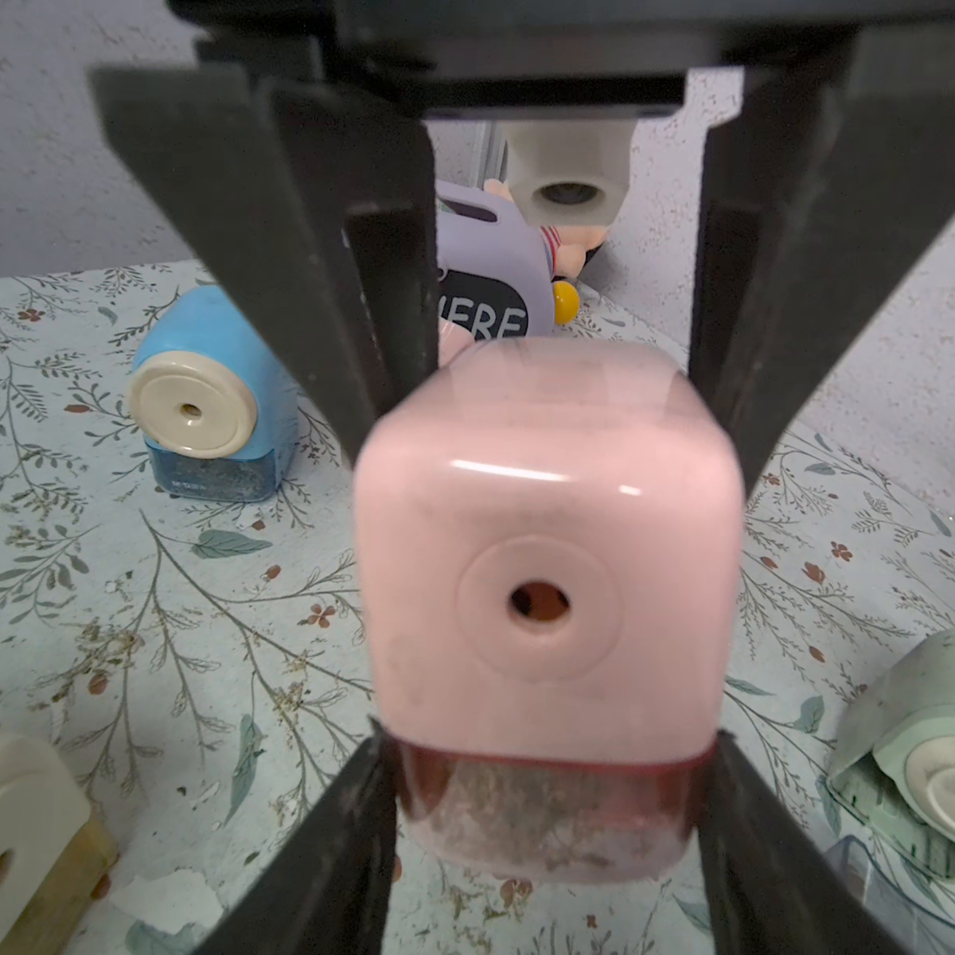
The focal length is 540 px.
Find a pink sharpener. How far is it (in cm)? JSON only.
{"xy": [551, 489], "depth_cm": 6.6}
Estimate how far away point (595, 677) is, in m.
0.075
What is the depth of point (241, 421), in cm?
24.1
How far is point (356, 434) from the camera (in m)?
0.082
